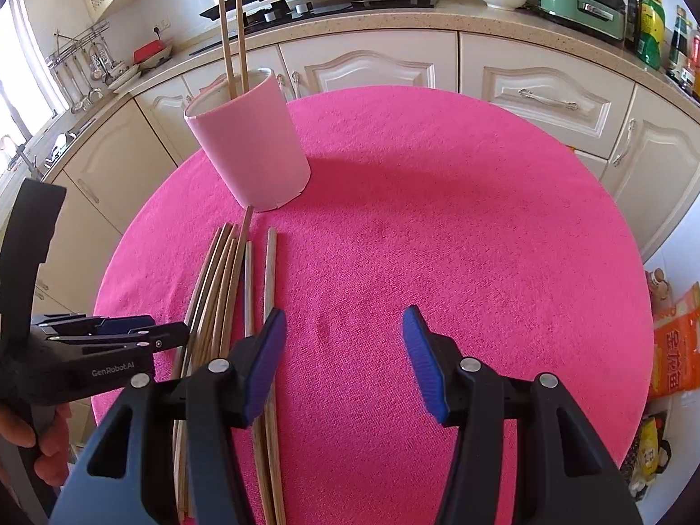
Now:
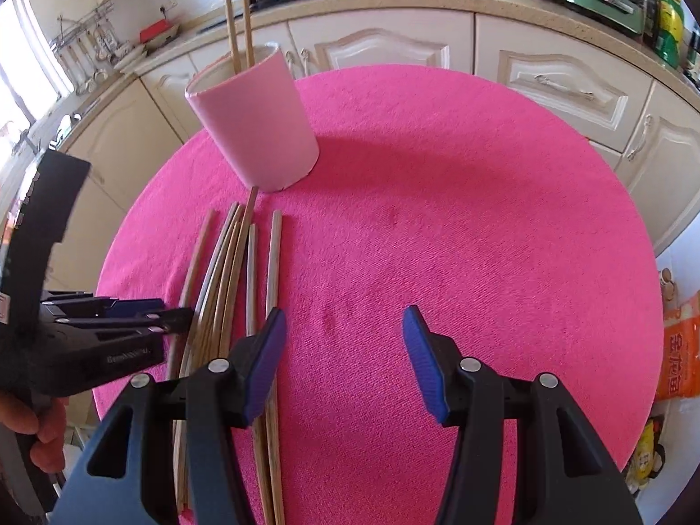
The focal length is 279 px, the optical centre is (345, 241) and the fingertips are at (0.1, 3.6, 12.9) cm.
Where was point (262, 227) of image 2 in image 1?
[258, 244]
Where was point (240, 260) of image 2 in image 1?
[237, 275]
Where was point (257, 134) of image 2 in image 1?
[252, 155]
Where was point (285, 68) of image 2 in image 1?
[279, 92]
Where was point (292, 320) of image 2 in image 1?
[289, 330]
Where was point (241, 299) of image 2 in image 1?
[239, 311]
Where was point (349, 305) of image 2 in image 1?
[342, 315]
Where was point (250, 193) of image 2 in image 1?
[245, 213]
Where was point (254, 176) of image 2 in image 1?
[250, 196]
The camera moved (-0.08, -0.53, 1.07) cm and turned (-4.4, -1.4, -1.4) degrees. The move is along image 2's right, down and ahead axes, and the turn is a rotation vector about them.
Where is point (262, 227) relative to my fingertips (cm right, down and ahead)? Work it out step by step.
Match in image 1: (258, 244)
Lens distortion: small
Without the rotation = (258, 244) rotated by (4.4, 1.4, 1.4) degrees = (265, 221)
Parallax in y = 221 - 227 = -6 px, too small to triangulate
Depth by eye: about 20.6 cm
Right of the camera: about -6.3 cm
Down from the camera: about -1.1 cm
From the fingertips = (right, down, depth) - fingertips = (-6.3, -1.1, 20.6) - (0.1, 3.6, 12.9) = (-6.4, -4.7, 7.7) cm
Between the fingers? no
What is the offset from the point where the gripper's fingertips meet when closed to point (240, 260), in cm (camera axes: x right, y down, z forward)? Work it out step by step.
Match in image 1: (237, 275)
Lens distortion: small
Without the rotation = (237, 275) rotated by (4.4, 1.4, 1.4) degrees = (245, 251)
Parallax in y = 251 - 260 = -9 px, too small to triangulate
Depth by eye: about 18.8 cm
Right of the camera: about -7.4 cm
Down from the camera: about 1.3 cm
From the fingertips = (right, down, depth) - fingertips = (-7.4, 1.3, 18.8) - (0.1, 3.6, 12.9) = (-7.5, -2.3, 5.9) cm
Between the fingers? no
